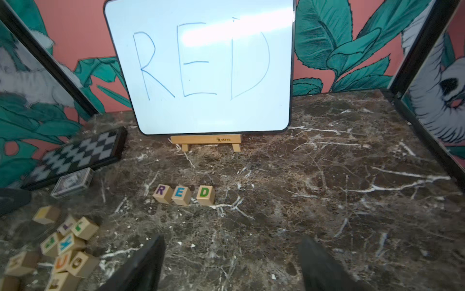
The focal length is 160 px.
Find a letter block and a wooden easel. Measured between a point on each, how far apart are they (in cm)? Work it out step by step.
Letter block: at (205, 195), depth ~ 35.1 cm
Wooden easel: at (215, 138), depth ~ 42.6 cm
Difference in the image plane ~ 11.9 cm
Depth difference = 42.6 - 35.1 = 7.5 cm
Distance = sqrt(difference in the image plane**2 + depth difference**2) = sqrt(11.9**2 + 7.5**2) = 14.1 cm
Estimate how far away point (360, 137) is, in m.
0.399
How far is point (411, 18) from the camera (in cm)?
40.3
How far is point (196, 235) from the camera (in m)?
0.325
